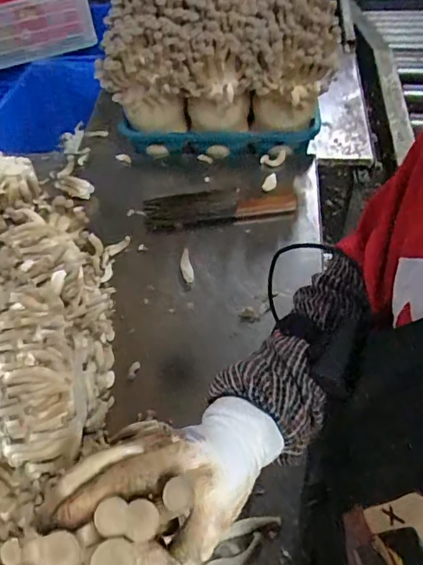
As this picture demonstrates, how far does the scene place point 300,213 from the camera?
3.200 feet

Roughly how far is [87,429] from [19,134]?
1.325m

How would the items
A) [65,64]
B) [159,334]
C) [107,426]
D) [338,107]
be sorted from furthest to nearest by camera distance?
[65,64] → [338,107] → [159,334] → [107,426]

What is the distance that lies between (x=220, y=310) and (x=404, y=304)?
497 mm

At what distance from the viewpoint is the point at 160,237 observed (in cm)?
95.2

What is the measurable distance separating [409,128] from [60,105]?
1120 millimetres

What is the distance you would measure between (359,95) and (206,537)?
3.999 ft

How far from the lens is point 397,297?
0.372 meters

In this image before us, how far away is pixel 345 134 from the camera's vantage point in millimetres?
1176

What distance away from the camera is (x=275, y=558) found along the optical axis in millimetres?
628

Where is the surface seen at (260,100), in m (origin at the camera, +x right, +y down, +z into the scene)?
(0.096, -0.361, 0.995)

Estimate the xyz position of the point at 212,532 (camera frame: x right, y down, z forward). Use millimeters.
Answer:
(0, 167, 345)

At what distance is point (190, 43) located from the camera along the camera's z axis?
942mm

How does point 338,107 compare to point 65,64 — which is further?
point 65,64

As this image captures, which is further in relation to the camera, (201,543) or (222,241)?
(222,241)

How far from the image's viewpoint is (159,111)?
1029mm

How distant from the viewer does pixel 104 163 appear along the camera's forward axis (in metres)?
1.092

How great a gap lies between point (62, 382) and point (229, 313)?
1.039 ft

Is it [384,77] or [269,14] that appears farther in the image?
[384,77]

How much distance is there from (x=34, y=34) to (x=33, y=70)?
0.371ft

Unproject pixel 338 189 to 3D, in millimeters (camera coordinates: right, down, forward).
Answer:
(282, -207, 1131)

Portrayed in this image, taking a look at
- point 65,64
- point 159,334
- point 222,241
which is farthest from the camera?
point 65,64

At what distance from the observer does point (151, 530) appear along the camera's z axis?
0.306 meters
